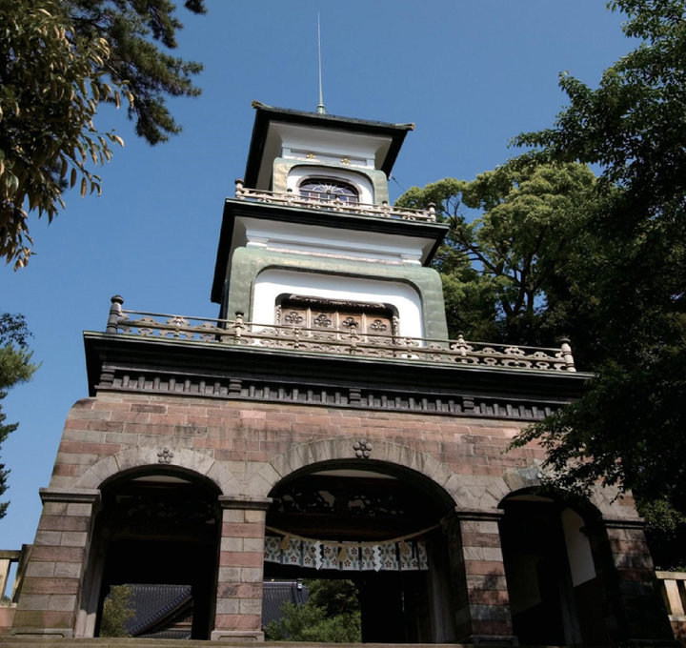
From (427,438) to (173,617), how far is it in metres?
18.6

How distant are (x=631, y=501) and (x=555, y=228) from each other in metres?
13.2

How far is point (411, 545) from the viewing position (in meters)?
14.6

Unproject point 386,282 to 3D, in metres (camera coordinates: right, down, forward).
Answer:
(1.26, -1.20, 19.34)

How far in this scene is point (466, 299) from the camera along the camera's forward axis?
27156 mm

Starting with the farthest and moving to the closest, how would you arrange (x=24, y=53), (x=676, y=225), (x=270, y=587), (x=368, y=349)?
1. (x=270, y=587)
2. (x=368, y=349)
3. (x=676, y=225)
4. (x=24, y=53)

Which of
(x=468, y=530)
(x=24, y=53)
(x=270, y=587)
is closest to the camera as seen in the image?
(x=24, y=53)

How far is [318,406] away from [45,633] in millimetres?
6372

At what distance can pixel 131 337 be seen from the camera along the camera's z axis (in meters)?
13.8

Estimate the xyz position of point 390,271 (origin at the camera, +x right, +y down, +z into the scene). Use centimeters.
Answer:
(137, -154, 1939)

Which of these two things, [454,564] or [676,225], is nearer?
[676,225]

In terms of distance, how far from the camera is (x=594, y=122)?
11688mm

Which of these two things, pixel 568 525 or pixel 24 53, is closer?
pixel 24 53

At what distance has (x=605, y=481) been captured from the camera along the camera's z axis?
37.0ft

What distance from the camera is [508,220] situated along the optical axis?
2586cm

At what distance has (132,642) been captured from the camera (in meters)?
10.5

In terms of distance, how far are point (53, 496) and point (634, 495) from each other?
10.9m

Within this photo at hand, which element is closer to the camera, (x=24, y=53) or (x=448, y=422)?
(x=24, y=53)

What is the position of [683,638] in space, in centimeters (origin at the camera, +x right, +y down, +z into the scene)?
(638, 590, 1250)

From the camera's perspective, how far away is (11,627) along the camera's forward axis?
35.1 ft

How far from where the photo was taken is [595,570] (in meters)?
13.7

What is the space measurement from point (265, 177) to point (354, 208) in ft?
18.1

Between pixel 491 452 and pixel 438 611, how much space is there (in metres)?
3.81
